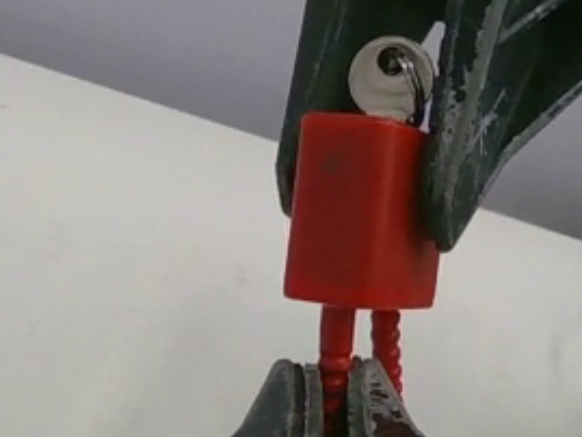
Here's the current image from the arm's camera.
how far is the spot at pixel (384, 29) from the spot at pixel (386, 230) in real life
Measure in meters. Looks like 0.036 meters.
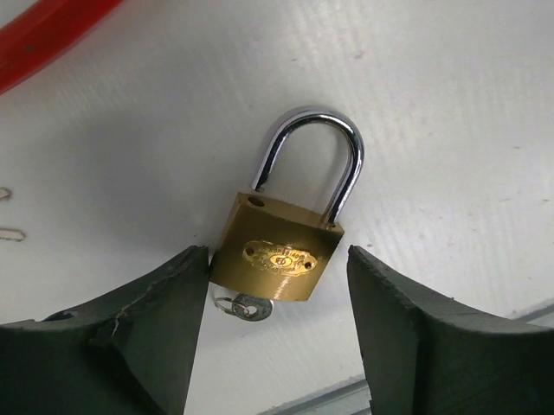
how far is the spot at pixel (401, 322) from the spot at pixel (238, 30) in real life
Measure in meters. Looks like 0.104 meters.
